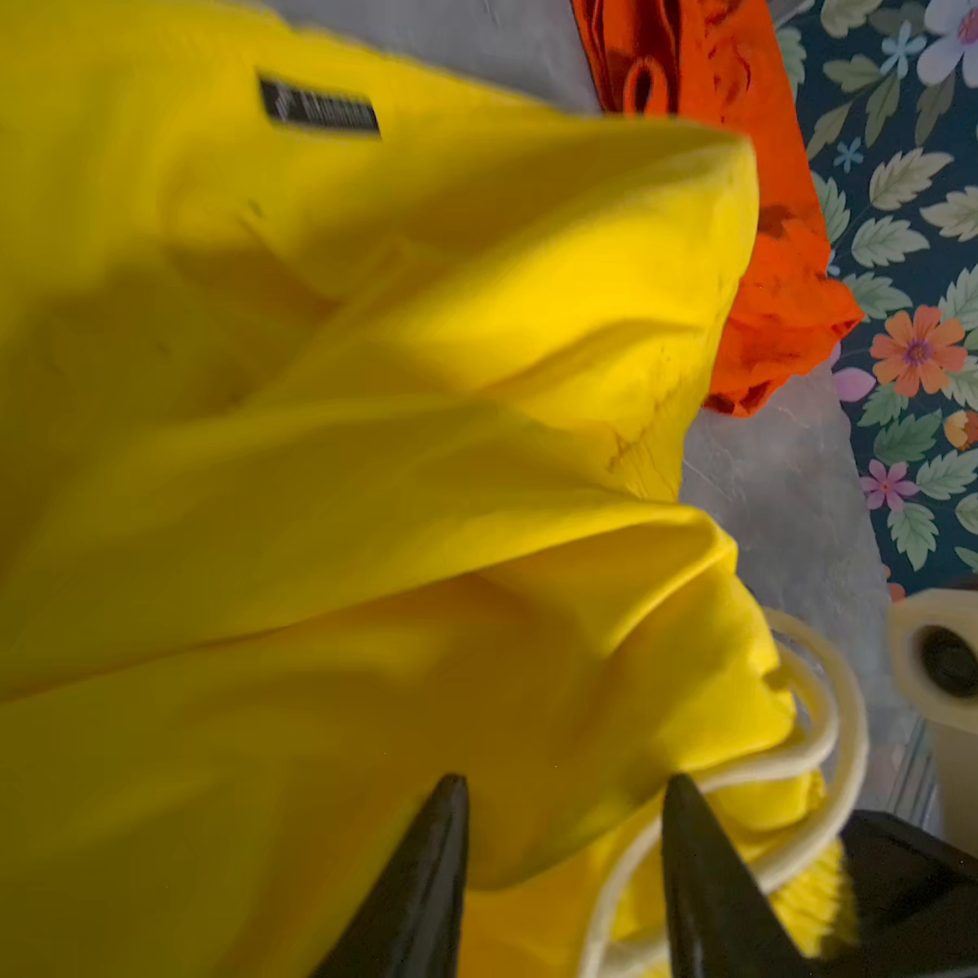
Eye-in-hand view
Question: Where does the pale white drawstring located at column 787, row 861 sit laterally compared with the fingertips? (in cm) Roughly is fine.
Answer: Right by 4 centimeters.

